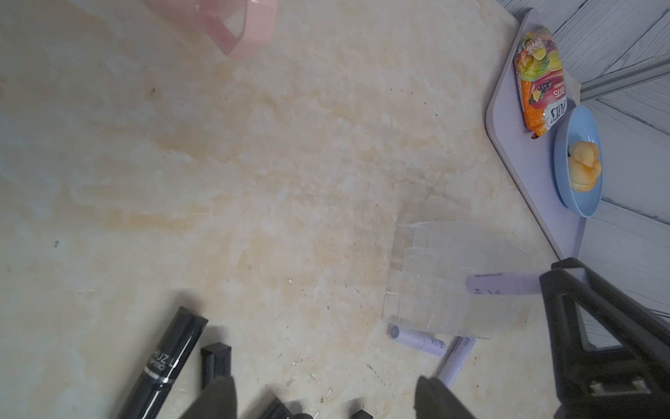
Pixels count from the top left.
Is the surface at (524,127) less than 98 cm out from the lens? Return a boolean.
True
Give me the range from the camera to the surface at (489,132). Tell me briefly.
Roughly 41.7 cm.
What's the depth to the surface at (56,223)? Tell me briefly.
I'd estimate 14.7 cm.
